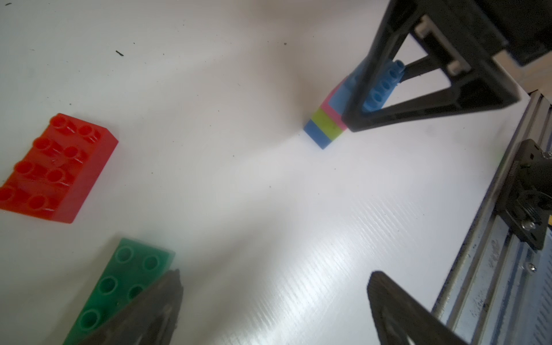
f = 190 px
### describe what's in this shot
A black gripper at the upper right holds a small stack of colourful toy bricks over a white table, with a red brick and a green brick lying on the left and dark gripper fingers at the bottom edge.

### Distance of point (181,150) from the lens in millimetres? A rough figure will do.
167

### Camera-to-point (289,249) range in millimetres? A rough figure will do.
169

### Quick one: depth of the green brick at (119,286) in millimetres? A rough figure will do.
113

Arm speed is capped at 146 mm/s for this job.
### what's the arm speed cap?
146 mm/s

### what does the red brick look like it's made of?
It looks like it's made of plastic.

